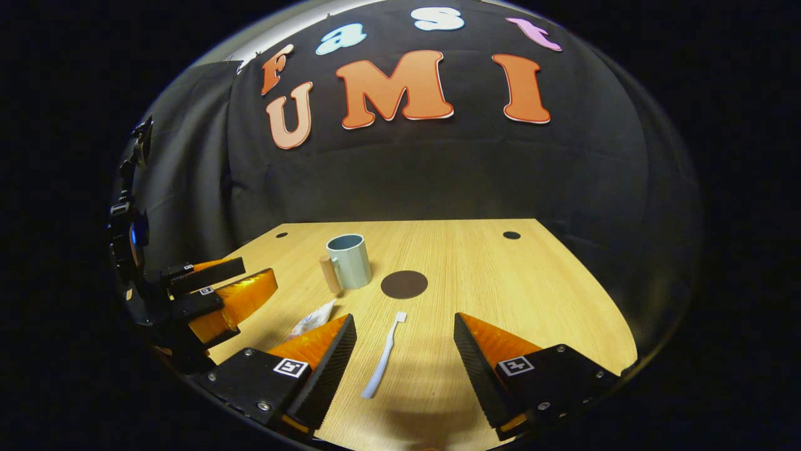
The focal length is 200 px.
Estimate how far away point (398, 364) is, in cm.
20.8
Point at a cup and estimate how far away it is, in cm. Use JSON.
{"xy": [346, 264], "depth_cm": 35.7}
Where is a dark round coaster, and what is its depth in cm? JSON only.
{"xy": [404, 284], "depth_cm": 38.2}
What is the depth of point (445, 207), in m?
0.661
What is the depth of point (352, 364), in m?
0.209
